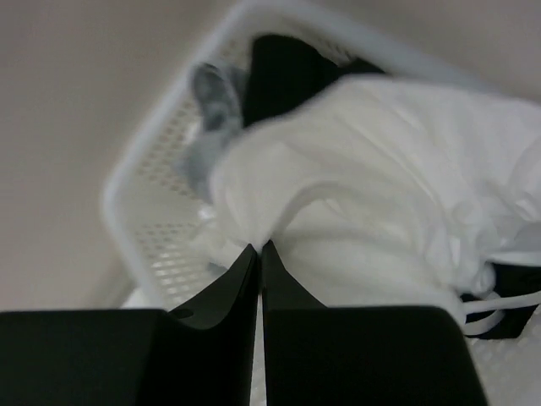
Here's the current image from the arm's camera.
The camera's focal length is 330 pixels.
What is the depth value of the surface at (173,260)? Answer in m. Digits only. 0.312
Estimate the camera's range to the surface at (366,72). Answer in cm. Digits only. 24.5
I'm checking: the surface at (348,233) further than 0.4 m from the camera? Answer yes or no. no
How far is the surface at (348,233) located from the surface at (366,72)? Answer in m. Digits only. 0.140
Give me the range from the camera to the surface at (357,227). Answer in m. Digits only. 0.171
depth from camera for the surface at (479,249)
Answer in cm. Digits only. 18.3
